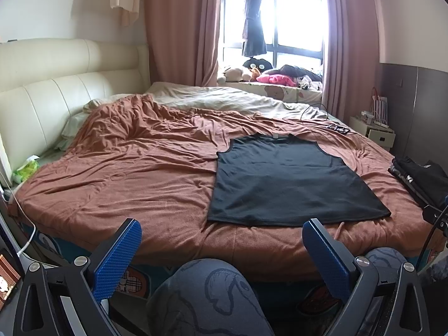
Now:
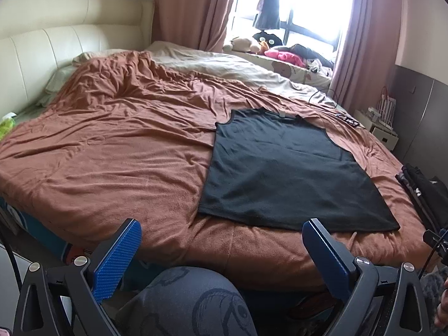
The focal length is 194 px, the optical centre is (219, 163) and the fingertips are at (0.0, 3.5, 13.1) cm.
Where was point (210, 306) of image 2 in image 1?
[218, 279]
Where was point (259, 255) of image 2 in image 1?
[257, 247]
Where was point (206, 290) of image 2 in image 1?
[214, 269]
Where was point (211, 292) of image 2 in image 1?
[218, 270]
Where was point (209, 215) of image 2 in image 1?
[215, 221]
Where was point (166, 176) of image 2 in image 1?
[180, 198]
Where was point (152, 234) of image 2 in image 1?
[174, 239]
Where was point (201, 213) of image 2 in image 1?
[210, 221]
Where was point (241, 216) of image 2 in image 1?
[241, 220]
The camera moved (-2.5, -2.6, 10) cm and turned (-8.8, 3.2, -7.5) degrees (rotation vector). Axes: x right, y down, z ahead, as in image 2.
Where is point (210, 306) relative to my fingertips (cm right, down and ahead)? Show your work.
In image 1: (218, 279)
Lens distortion: too large to triangulate
Depth ≈ 16.5 cm
Right of the camera ≈ -0.9 cm
Down from the camera ≈ 15.2 cm
Offset = (right, down, depth) - fingertips = (-0.9, 15.2, 16.5) - (0.0, 3.5, 13.1) = (-0.9, 11.7, 3.4) cm
Would closing now pinch that exact spot? no
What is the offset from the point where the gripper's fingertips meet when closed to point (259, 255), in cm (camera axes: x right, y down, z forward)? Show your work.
In image 1: (257, 247)
Lens distortion: noticeable, but triangulation still works here
Without the rotation = (257, 247) rotated by (8.8, -3.2, 7.5) degrees = (235, 216)
Shift in y = 216 - 255 = -39 px
Pixels from centre = 216 - 163 = 53 px
Depth = (focal length · move down - pixels from centre · move ahead) / shift = (194 · (-2.6) - 53 · 10) / (-39) = (-504.4 - 530) / (-39) = -1034.4 / (-39) = 26.5 cm
Right of the camera ≈ 6.0 cm
Down from the camera ≈ 14.0 cm
Offset = (right, down, depth) - fingertips = (6.0, 14.0, 26.5) - (0.0, 3.5, 13.1) = (6.0, 10.5, 13.4) cm
Would closing now pinch that exact spot? no
